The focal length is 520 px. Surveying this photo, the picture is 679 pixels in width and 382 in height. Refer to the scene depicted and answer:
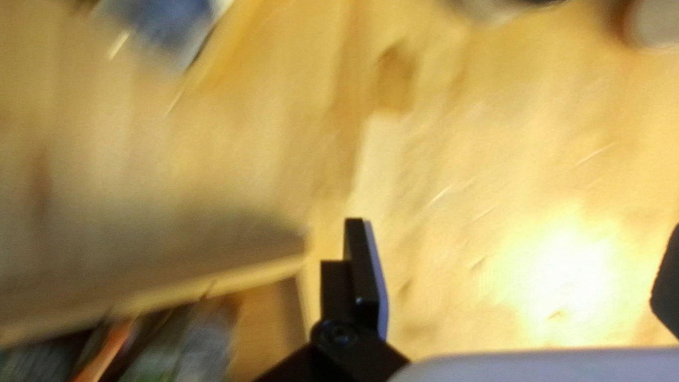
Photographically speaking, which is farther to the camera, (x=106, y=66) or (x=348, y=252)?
(x=106, y=66)

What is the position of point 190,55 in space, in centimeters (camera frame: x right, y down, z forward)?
(-7.8, -7.1, 26.8)

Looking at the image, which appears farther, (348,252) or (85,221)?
(85,221)

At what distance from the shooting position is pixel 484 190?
390 millimetres

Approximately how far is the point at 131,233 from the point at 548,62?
324 mm

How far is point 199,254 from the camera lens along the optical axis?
0.383m

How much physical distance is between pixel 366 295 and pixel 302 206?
0.274 meters

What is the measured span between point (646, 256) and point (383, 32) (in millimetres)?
257

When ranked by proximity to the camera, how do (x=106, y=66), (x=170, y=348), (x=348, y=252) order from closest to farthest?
(x=348, y=252), (x=170, y=348), (x=106, y=66)

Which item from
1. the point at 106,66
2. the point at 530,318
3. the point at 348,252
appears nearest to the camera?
the point at 348,252

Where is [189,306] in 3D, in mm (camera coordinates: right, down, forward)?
(-104, 80, 351)

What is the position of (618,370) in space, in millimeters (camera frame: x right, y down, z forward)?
(41, 27, 80)

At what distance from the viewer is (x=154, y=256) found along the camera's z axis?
0.386 metres

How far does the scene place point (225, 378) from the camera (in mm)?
297

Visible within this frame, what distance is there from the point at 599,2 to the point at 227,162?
10.90 inches

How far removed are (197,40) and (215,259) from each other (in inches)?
6.34

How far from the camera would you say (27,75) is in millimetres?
356

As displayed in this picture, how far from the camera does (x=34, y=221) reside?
1.233 ft

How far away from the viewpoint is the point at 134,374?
294 mm

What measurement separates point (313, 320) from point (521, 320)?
0.556ft

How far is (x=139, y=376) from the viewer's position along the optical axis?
0.958ft

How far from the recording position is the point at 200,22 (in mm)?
259

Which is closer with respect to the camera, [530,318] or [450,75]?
[450,75]
